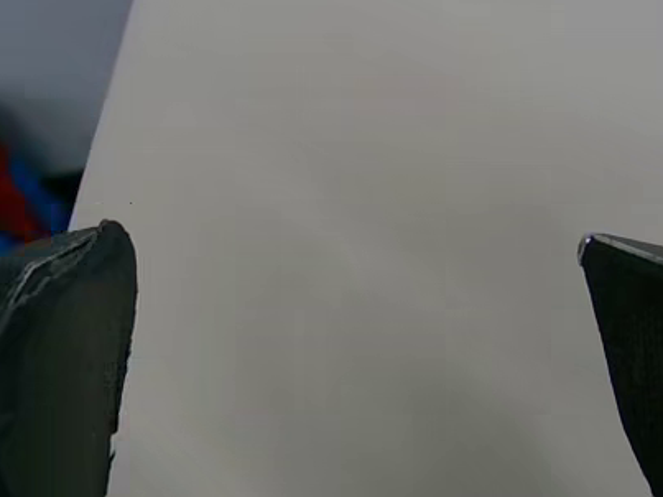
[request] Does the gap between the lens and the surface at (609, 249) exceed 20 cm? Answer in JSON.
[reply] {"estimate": false}
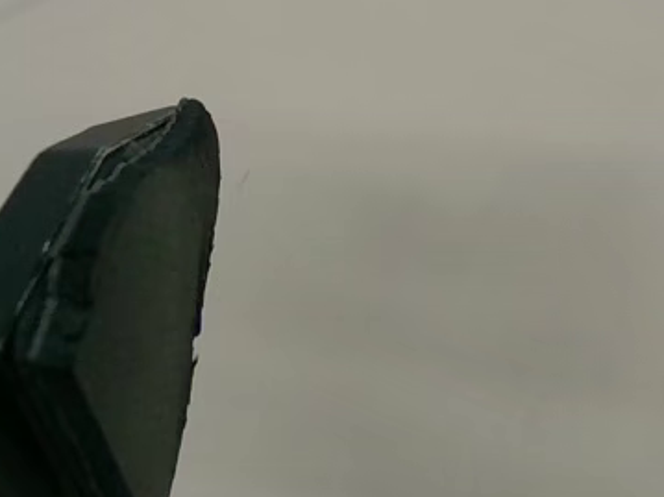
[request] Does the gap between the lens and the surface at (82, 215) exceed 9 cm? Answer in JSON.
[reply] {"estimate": false}
